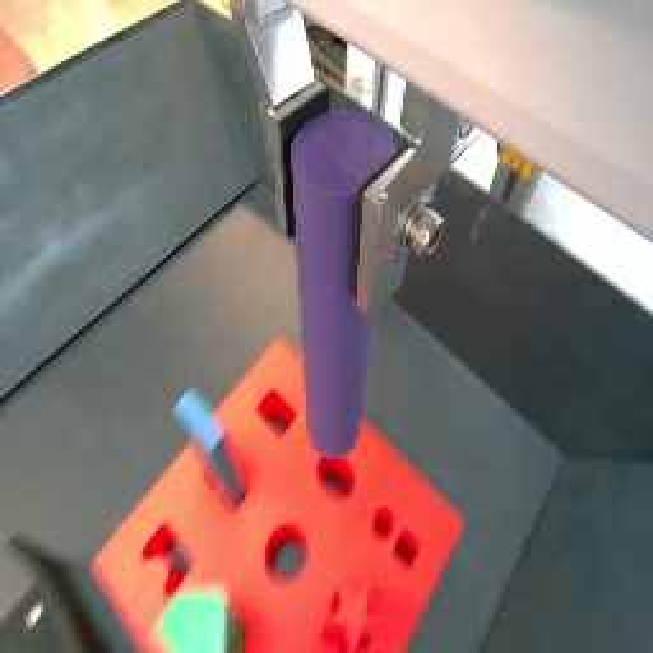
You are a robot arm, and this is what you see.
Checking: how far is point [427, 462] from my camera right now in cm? The camera is 43.1 cm from point [427, 462].
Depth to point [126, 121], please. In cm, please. 51.9 cm.
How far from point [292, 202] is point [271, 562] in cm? Around 30.9 cm, point to point.
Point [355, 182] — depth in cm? Close to 11.7 cm.
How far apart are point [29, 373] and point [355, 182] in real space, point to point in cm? Just about 49.8 cm.
